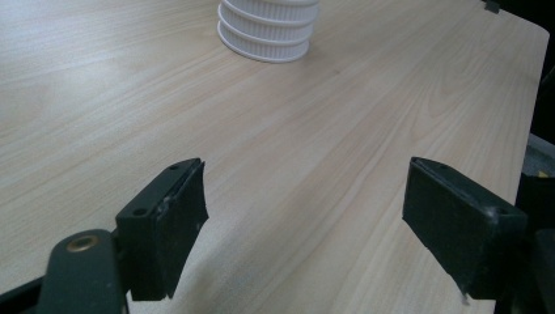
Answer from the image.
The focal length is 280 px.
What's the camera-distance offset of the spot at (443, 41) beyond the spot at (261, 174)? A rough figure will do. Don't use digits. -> Seventeen centimetres
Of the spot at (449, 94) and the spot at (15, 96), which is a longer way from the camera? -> The spot at (449, 94)
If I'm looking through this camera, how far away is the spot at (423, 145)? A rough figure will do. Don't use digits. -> Nineteen centimetres
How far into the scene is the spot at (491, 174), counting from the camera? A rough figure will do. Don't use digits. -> Nineteen centimetres
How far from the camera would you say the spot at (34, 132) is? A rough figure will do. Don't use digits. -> Fourteen centimetres
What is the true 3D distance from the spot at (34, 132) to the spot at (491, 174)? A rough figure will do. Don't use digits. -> Twenty-seven centimetres
